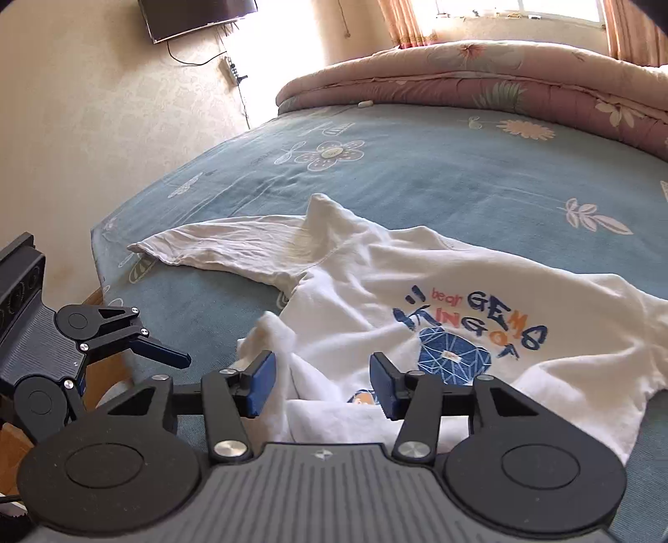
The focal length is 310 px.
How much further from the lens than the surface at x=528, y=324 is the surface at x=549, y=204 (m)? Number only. 0.116
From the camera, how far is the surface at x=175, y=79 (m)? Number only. 1.327
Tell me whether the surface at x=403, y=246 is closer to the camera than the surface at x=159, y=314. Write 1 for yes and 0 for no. 1
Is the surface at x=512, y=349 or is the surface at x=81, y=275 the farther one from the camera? surface at x=81, y=275
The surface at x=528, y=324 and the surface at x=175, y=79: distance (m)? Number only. 1.925
